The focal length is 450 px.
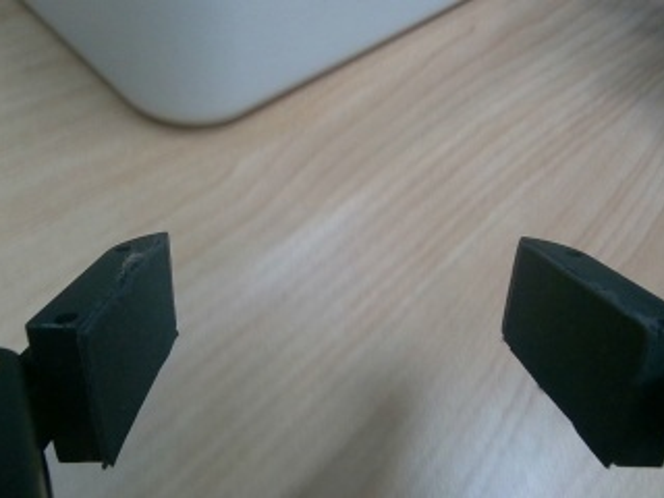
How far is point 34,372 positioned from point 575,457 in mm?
131

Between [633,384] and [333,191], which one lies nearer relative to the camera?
[633,384]

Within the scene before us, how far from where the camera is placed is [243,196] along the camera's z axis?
156mm

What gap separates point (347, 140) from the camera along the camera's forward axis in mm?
178

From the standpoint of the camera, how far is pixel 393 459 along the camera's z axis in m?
0.117

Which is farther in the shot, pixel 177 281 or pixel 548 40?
pixel 548 40

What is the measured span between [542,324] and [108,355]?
3.08 inches

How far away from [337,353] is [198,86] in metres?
0.098

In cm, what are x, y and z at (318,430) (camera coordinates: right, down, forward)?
(-0.4, 4.8, 11.8)

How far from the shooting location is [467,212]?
6.58 inches

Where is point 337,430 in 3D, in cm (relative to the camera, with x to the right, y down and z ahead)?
(0.1, 4.8, 11.9)

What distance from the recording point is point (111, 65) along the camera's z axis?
152 mm

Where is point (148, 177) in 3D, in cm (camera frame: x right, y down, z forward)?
(-6.5, -2.5, 15.4)

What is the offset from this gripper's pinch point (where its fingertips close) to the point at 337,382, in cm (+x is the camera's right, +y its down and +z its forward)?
(0.0, 3.0, 1.2)

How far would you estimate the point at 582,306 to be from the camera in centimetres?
7.9

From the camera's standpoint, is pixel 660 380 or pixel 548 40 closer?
pixel 660 380

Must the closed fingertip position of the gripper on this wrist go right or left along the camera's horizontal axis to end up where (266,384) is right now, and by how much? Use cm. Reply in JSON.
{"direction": "left", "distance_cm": 1.9}

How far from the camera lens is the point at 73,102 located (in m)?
0.168

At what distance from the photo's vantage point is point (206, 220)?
0.148 meters

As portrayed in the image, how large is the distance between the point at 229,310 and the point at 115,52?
95 millimetres

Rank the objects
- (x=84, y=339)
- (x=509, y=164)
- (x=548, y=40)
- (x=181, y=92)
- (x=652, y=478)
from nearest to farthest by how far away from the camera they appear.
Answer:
(x=84, y=339) → (x=652, y=478) → (x=181, y=92) → (x=509, y=164) → (x=548, y=40)

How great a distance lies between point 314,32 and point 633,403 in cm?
14.7

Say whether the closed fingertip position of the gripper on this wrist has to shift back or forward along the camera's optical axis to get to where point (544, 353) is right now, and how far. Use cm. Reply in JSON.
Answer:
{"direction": "back", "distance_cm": 2.5}

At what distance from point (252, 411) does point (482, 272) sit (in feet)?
0.285

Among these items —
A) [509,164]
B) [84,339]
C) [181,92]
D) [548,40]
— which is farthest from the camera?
[548,40]

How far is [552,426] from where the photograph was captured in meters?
0.129

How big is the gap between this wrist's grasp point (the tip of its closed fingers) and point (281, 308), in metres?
0.029
